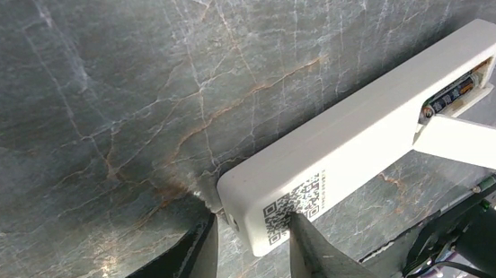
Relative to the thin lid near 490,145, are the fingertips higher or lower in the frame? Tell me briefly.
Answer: The fingertips are lower in the frame.
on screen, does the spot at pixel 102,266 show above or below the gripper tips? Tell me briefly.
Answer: The spot at pixel 102,266 appears below the gripper tips in the picture.
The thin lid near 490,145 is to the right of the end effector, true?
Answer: Yes
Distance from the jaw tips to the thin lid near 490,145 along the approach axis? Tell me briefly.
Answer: Looks like 3.1 centimeters.
